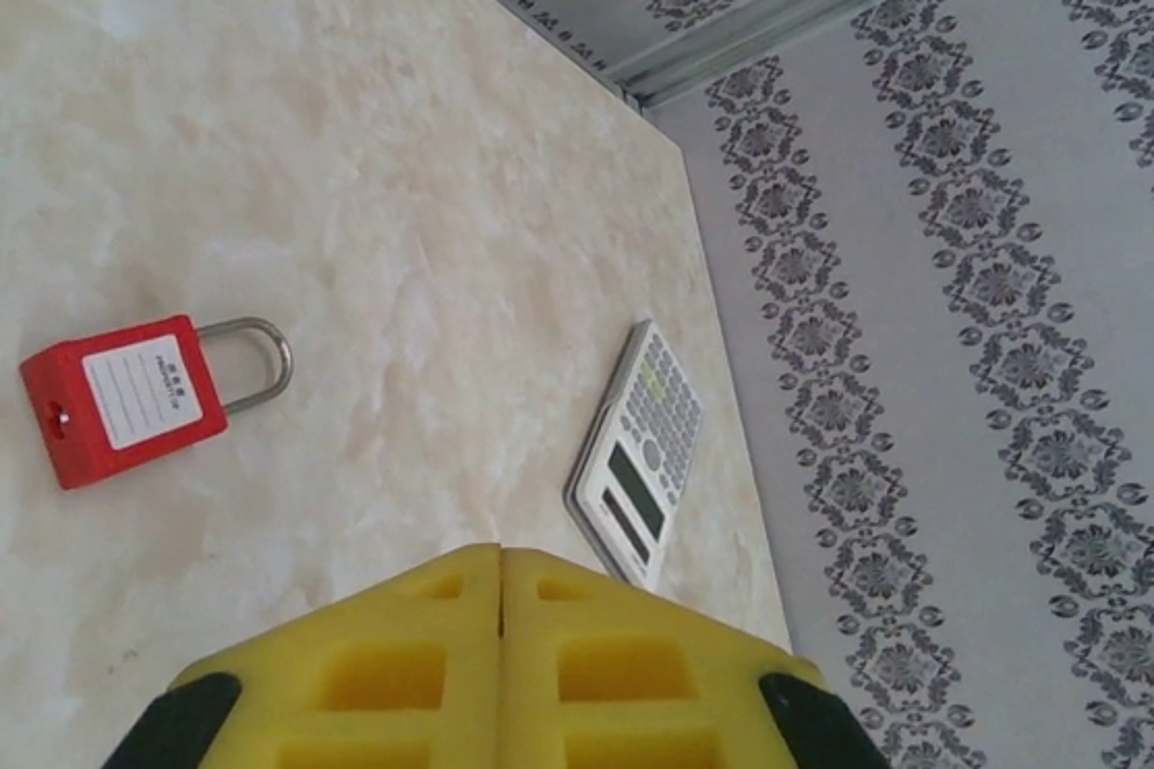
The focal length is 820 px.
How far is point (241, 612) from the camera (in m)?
0.256
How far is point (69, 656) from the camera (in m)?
0.212
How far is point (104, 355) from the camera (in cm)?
22.5
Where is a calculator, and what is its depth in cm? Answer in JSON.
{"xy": [630, 469], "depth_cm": 45.5}
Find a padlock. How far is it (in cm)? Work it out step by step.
Location: (125, 396)
Edges: (143, 326), (185, 446)
Size in the image = sqrt((185 - 143)**2 + (446 - 326)**2) = 127 px
True size ~ 3.7 cm
Distance from the camera = focal length * true size / size in the image = 820 * 3.7 / 127 = 23.9 cm
